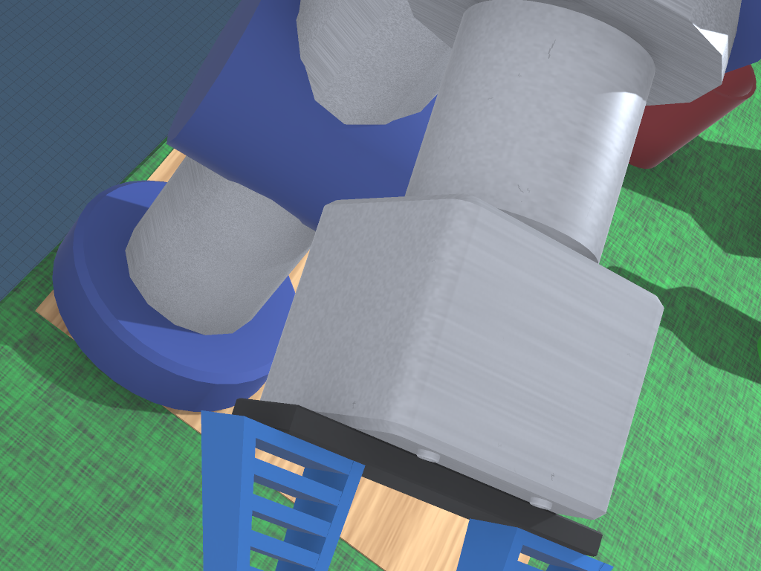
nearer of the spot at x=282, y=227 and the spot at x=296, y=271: The spot at x=282, y=227.
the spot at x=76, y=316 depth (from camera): 35.2 in.
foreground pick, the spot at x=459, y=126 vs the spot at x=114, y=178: The spot at x=459, y=126.
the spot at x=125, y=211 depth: 36.7 in.
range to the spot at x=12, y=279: 84.2 in.
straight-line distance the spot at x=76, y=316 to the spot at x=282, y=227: 5.0 in.
